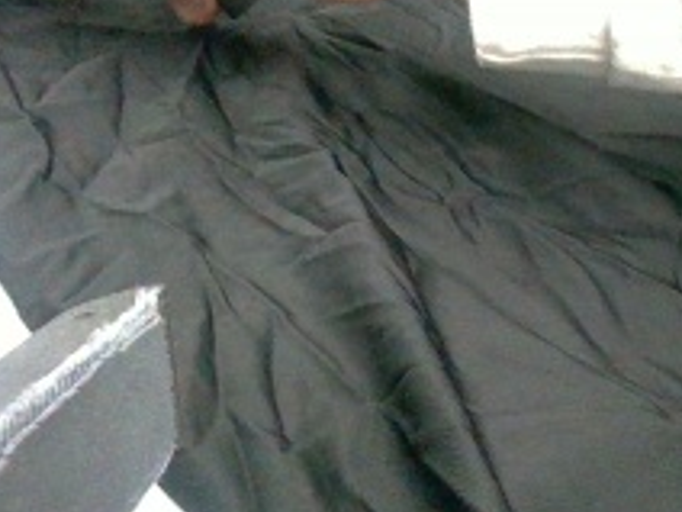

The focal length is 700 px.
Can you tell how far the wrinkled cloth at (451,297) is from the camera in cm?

20.7

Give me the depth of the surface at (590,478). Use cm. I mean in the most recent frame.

16.0

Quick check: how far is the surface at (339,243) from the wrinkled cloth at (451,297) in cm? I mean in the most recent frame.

3.9

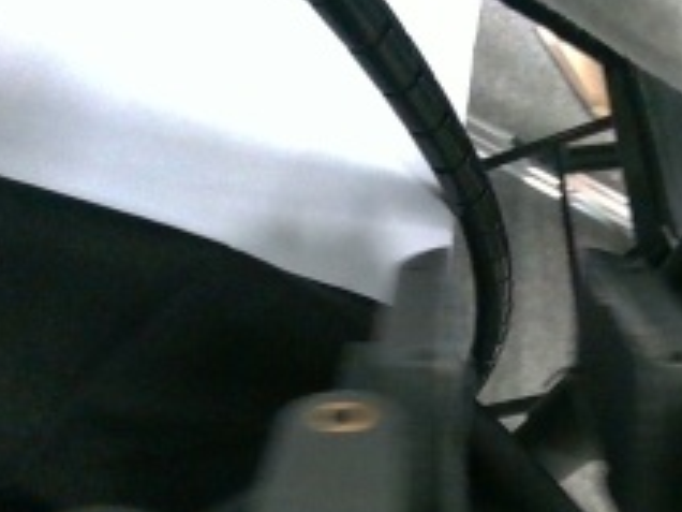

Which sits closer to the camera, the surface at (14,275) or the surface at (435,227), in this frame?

surface at (14,275)

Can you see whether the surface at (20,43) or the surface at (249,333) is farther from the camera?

surface at (20,43)

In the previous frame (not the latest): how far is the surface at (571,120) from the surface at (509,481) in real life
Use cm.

18.3

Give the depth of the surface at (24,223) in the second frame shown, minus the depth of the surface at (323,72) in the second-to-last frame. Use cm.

-18.2

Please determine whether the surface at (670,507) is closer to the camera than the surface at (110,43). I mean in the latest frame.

yes

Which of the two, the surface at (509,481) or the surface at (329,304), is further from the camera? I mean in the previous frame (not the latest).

surface at (329,304)

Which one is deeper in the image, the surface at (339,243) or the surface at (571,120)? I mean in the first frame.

surface at (571,120)

